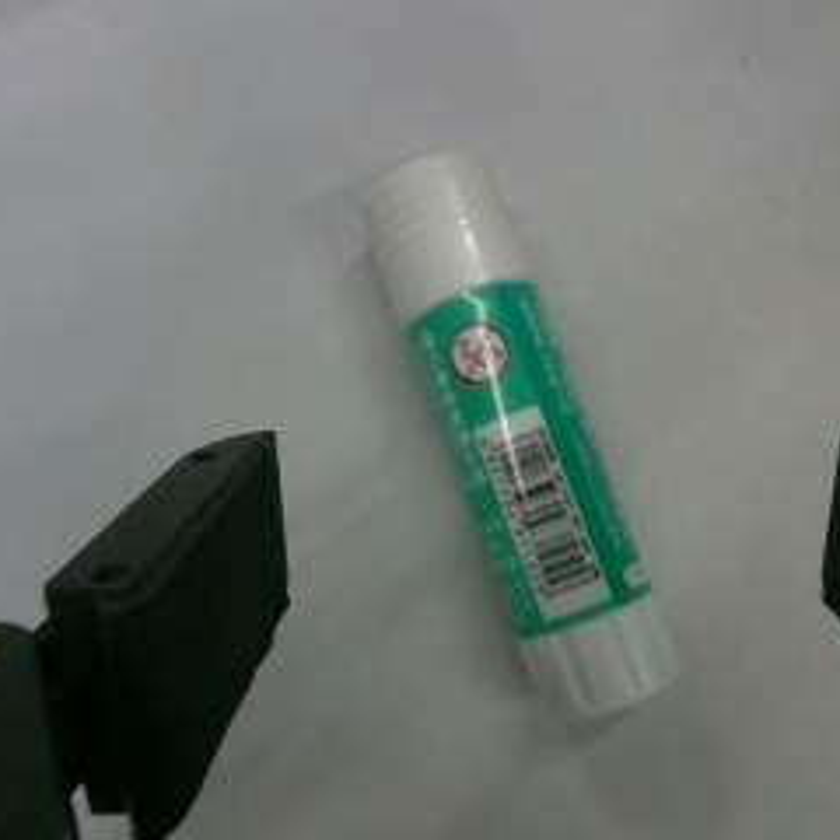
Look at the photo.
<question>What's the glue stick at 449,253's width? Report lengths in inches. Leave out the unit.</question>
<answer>0.9</answer>
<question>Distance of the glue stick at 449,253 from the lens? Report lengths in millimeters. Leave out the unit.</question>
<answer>127</answer>
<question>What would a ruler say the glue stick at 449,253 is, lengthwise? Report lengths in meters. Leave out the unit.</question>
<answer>0.095</answer>
